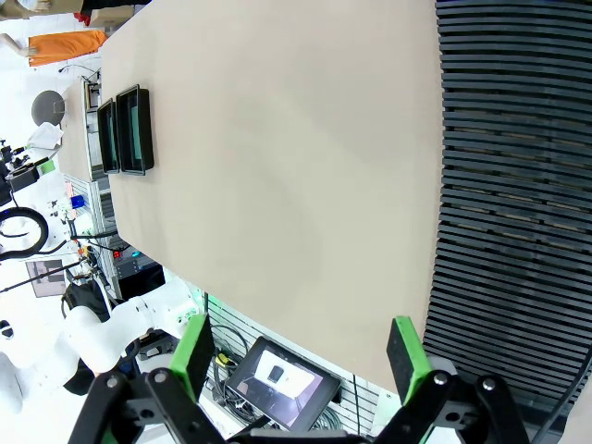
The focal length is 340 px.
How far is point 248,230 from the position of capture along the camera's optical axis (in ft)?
1.574

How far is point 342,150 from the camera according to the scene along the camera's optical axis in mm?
337

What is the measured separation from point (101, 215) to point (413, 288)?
1.841 metres

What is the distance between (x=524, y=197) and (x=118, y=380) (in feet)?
0.894

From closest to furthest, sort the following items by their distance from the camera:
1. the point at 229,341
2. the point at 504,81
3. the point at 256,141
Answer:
the point at 504,81 < the point at 256,141 < the point at 229,341

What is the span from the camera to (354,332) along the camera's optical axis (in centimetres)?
39.3

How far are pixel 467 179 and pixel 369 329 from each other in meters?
0.216

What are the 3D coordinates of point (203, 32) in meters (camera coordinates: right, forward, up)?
(-0.144, 0.432, 0.304)

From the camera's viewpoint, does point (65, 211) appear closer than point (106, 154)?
No

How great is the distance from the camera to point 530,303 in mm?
221

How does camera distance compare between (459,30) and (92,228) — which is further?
(92,228)

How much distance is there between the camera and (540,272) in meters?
0.211

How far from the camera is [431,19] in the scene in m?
0.232

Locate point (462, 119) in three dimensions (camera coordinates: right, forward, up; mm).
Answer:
(131, 228, 87)

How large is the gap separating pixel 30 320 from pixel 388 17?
11.338 ft

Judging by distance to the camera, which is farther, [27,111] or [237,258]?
[27,111]

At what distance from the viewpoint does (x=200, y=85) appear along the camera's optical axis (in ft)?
1.535

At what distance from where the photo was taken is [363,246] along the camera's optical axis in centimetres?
35.2

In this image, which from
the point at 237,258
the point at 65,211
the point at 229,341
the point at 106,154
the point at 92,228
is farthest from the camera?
the point at 65,211

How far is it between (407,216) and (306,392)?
493 millimetres

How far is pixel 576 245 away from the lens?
186 mm

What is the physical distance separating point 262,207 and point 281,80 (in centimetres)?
17.0

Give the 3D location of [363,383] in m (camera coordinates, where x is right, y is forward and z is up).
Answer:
(0.133, 0.594, -0.300)
